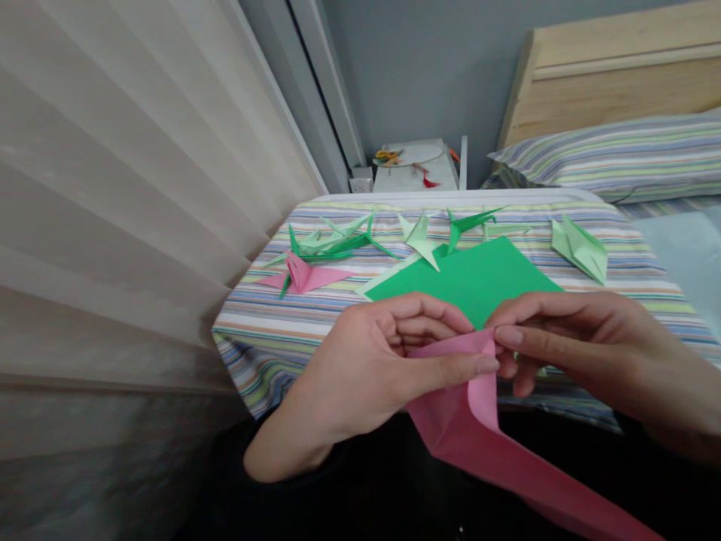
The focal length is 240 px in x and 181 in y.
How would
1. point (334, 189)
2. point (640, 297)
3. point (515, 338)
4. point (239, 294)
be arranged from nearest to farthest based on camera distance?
point (515, 338) → point (640, 297) → point (239, 294) → point (334, 189)

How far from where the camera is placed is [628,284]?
8.33 inches

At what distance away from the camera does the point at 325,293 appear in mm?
286

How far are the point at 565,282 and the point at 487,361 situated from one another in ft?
0.634

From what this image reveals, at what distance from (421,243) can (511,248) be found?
10.9 cm

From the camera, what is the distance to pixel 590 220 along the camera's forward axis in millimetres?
284

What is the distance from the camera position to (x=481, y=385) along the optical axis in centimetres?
12.7

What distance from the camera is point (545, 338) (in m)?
0.114

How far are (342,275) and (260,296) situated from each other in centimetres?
10.4

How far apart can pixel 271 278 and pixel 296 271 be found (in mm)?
58

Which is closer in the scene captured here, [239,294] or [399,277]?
[399,277]

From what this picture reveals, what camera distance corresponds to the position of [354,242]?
1.047ft

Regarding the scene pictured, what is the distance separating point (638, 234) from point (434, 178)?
0.515 meters

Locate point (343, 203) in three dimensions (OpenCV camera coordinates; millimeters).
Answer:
(-27, -155, 426)

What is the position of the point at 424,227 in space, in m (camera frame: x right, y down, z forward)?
(0.080, -0.071, 0.290)

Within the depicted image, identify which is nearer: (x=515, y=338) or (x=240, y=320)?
(x=515, y=338)

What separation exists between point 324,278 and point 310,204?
22.1cm

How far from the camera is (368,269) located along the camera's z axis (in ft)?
0.984

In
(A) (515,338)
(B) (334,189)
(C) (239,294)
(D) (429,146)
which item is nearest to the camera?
(A) (515,338)

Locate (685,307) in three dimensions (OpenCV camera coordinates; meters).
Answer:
(0.305, 0.046, 0.185)

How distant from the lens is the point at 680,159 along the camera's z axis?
0.466 m

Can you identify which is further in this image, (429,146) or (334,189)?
(429,146)

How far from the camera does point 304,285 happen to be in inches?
11.96
